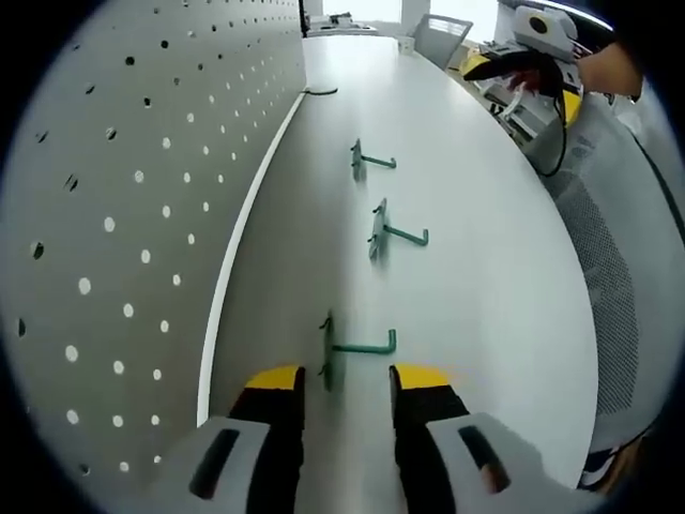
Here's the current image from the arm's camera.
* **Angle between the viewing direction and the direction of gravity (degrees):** 29
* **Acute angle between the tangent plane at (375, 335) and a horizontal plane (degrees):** 0
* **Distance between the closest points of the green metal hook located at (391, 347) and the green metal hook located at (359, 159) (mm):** 132
